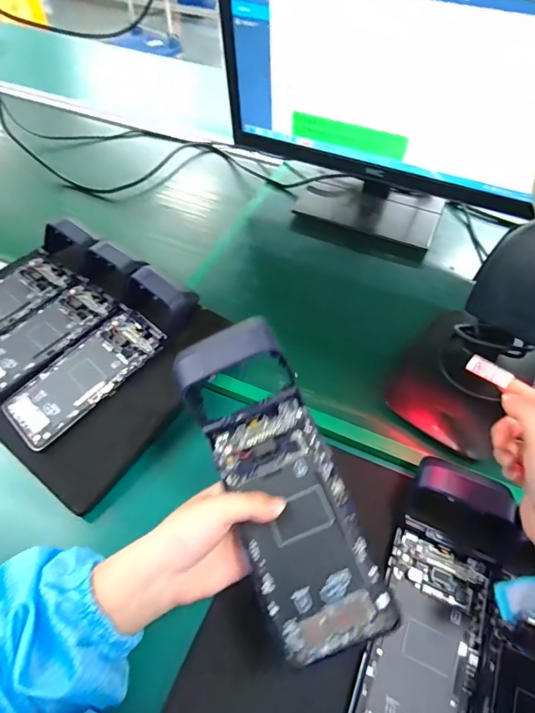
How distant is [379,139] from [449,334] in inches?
10.76

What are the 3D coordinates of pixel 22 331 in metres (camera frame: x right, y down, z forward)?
(-0.287, -0.029, 0.492)

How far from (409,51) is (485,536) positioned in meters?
0.548

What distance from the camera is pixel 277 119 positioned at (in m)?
0.579

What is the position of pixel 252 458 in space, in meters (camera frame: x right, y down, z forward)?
(-0.011, 0.073, 0.304)

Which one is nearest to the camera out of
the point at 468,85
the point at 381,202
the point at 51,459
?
the point at 51,459

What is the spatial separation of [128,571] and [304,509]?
126 mm

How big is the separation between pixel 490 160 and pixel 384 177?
133mm

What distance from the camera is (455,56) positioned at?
50.9 centimetres

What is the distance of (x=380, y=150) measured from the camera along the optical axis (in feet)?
1.827

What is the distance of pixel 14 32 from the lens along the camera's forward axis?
1295 millimetres

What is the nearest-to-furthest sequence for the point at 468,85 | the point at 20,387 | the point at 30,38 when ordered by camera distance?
the point at 20,387 < the point at 468,85 < the point at 30,38

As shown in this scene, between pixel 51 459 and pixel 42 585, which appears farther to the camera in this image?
pixel 51 459

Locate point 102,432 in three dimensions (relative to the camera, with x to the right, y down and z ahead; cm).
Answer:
(-16.3, 7.6, 41.6)

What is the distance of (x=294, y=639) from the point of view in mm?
260

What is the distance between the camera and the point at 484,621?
33.1 cm

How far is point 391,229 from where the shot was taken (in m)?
0.674

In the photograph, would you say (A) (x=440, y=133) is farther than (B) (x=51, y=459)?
Yes

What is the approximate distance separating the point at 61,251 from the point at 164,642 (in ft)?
1.626

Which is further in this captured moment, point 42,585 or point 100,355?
point 100,355

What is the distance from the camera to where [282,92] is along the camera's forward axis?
0.546m

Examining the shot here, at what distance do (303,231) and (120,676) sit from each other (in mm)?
579

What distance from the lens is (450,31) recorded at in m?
0.494
